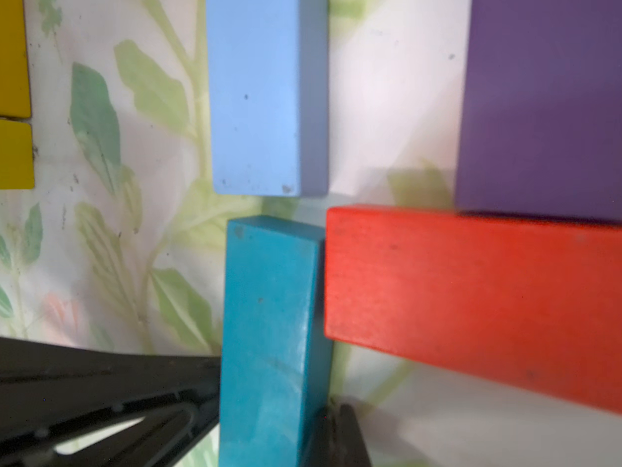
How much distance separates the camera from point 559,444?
0.070 m

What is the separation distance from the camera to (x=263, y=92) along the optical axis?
0.080 meters

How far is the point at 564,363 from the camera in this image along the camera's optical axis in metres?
0.055

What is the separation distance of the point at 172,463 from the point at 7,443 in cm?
4.2

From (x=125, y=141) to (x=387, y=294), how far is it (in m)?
0.116

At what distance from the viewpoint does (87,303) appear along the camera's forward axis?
0.164 meters

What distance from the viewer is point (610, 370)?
0.170ft

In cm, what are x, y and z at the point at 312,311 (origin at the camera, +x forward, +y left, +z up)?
(8.3, -0.1, -1.8)

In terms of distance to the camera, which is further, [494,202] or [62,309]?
[62,309]

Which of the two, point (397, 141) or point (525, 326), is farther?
point (397, 141)

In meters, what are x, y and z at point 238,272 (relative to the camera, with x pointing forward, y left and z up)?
(0.094, 0.019, -0.010)

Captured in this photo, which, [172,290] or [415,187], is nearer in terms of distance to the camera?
[415,187]

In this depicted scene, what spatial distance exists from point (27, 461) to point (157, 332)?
4.8 centimetres

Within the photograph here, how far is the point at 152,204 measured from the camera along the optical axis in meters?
0.130

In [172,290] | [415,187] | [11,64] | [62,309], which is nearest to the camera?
[415,187]

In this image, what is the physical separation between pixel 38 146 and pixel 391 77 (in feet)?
0.569

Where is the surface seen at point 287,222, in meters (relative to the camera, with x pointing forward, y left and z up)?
(0.094, 0.006, 0.003)

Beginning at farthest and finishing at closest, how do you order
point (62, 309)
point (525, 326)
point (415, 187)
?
point (62, 309), point (415, 187), point (525, 326)

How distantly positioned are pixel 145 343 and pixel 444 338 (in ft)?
0.411

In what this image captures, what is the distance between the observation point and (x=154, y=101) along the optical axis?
122mm

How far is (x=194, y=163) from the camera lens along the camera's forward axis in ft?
0.380

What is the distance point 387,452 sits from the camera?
93 millimetres

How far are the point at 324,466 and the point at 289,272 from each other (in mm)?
40
